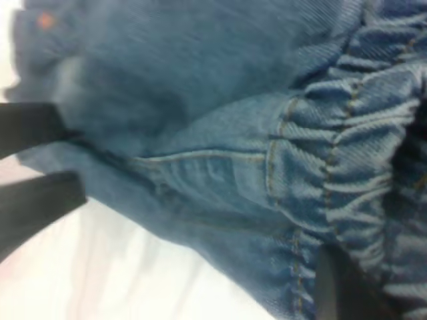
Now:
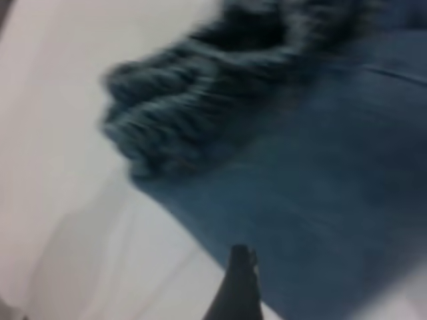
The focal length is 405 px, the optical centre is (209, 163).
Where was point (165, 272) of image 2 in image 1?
out of view
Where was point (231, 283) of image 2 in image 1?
on the gripper
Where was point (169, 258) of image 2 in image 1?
out of view
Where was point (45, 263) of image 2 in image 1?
out of view
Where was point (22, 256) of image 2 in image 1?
out of view
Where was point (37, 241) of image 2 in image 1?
out of view
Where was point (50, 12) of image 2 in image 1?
out of view
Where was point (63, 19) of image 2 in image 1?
out of view
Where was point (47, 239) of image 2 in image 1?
out of view
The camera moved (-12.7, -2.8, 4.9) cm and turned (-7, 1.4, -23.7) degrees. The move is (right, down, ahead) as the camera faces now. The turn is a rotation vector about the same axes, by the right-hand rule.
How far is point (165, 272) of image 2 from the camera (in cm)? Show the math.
Match in image 1: out of view, so can't triangulate
Depth by eye ~ 35.4 cm
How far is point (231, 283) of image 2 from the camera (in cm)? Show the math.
Match in image 1: it moves with the camera, so can't triangulate
Depth by eye ~ 9.9 cm
